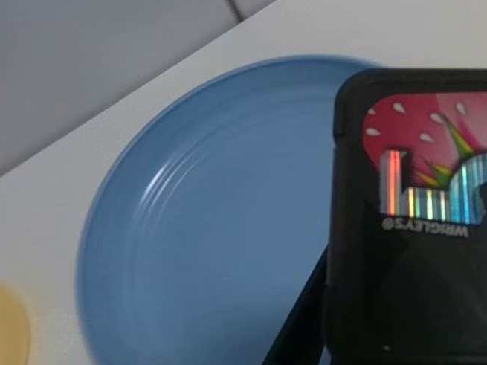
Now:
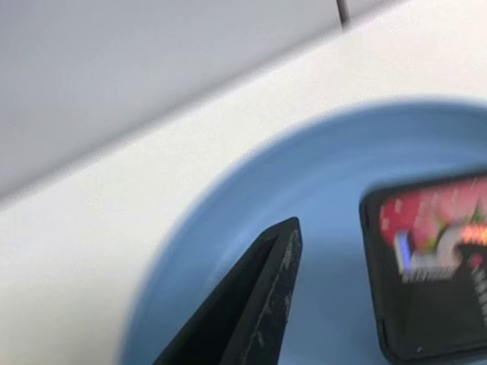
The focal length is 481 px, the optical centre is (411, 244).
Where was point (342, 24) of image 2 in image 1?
[240, 22]
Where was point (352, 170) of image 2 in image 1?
[239, 119]
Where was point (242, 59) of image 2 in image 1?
[160, 54]
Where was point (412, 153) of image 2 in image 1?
[281, 101]
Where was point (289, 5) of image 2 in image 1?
[187, 10]
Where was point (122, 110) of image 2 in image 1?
[74, 101]
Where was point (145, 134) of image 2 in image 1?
[94, 118]
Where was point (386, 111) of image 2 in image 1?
[259, 73]
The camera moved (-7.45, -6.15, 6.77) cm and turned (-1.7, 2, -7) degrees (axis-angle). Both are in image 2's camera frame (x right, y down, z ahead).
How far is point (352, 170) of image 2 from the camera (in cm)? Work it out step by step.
In image 1: (239, 119)
Lens distortion: small
Corrected for the turn = (239, 119) rotated by (1.7, -2, 7) degrees = (236, 80)
Parallax in x = 236 − 352 = -116 px
Pixels from centre = 236 − 411 = -175 px
Depth = (focal length × move right − pixels from centre × move ahead) / parallax = (481 × (-7.45) − (-175) × 6.77) / (-116) = (-3583.45 − (-1184.75)) / (-116) = -2398.7 / (-116) = 20.7 cm
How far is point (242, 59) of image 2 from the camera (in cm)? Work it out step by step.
In image 1: (160, 54)
Lens distortion: small
Corrected for the turn = (160, 54) rotated by (1.7, -2, 7) degrees = (162, 2)
Parallax in x = 162 − 242 = -80 px
Pixels from centre = 162 − 411 = -249 px
Depth = (focal length × move right − pixels from centre × move ahead) / parallax = (481 × (-7.45) − (-249) × 6.77) / (-80) = (-3583.45 − (-1685.73)) / (-80) = -1897.72 / (-80) = 23.7 cm
